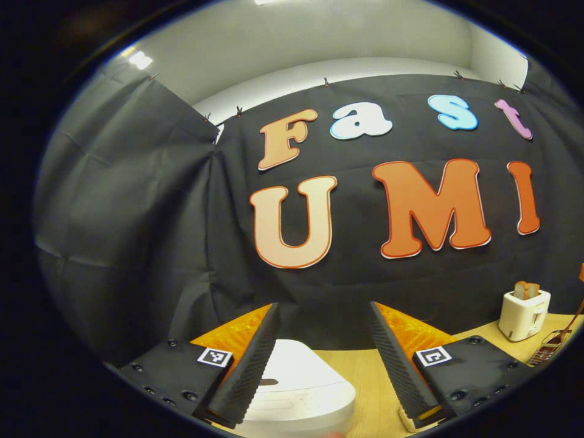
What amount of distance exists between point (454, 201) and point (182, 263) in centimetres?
77.2

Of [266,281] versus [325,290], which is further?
[266,281]

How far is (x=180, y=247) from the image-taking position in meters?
0.58

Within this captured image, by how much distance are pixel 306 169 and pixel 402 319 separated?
448 mm

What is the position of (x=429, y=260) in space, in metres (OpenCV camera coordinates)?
(0.262, 0.091, 0.301)

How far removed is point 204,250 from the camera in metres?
0.62

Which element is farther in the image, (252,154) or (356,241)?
(252,154)

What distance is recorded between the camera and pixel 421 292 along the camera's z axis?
29.9 centimetres

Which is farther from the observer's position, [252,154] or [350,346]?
[252,154]

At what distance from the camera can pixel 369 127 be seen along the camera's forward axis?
0.43 metres

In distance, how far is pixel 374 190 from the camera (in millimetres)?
375

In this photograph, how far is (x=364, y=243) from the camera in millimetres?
368

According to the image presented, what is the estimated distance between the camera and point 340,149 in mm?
450

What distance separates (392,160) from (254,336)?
43.6 cm

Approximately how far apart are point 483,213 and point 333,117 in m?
0.51

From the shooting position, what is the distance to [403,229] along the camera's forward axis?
1.089ft

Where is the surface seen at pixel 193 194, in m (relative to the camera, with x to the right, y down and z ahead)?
(-0.393, -0.106, 0.694)
